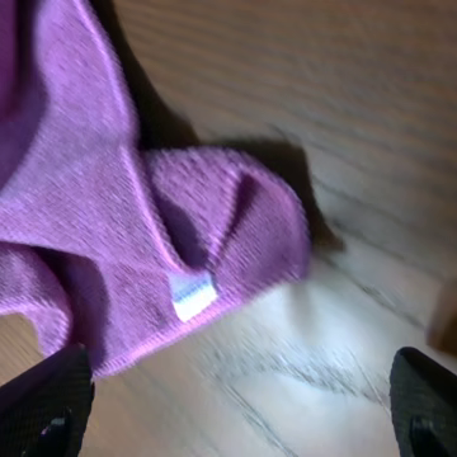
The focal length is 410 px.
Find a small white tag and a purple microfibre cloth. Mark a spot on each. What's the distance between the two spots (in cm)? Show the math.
Small white tag: pixel (194, 293), depth ≈ 13.5 cm
Purple microfibre cloth: pixel (10, 215), depth ≈ 15.0 cm
Offset in the image plane ≈ 7.4 cm
Depth offset = 15.0 - 13.5 = 1.5 cm
Total distance = sqrt(offset in the image plane^2 + depth offset^2) = sqrt(7.4^2 + 1.5^2) = 7.6 cm
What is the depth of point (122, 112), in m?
0.142
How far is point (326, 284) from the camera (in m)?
0.115
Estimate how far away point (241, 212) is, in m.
0.122
